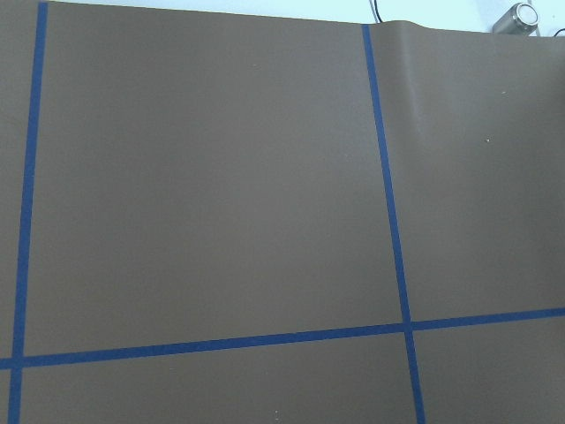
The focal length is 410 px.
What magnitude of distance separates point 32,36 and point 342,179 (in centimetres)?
39.3

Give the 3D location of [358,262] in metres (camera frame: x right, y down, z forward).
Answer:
(0.089, 0.057, 0.476)

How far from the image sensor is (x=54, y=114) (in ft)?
1.468

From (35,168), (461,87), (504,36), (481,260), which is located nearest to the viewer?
(35,168)

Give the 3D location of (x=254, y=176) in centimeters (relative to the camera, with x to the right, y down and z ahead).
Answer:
(-3.2, -4.4, 47.6)

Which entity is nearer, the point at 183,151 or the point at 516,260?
the point at 183,151

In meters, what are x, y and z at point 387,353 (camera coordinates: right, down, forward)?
(0.118, 0.156, 0.458)

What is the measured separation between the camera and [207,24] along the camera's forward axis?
51.0cm

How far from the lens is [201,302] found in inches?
17.02

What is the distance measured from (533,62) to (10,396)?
0.768 m

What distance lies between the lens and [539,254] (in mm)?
526

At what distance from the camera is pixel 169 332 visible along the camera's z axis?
41.9 cm

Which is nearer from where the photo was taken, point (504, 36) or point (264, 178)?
point (264, 178)

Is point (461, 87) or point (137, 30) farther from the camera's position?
point (461, 87)

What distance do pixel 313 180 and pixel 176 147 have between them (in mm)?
164

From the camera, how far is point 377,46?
1.809 feet

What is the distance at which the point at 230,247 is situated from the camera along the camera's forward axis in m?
0.451

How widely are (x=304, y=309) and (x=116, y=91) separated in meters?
0.325

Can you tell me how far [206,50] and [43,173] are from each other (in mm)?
233

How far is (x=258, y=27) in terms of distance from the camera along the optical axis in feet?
1.715

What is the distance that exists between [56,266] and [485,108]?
56.4 cm

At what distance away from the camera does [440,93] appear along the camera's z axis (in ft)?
1.818

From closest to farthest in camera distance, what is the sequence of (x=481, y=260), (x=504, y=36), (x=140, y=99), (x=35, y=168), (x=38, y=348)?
(x=38, y=348) < (x=35, y=168) < (x=140, y=99) < (x=481, y=260) < (x=504, y=36)
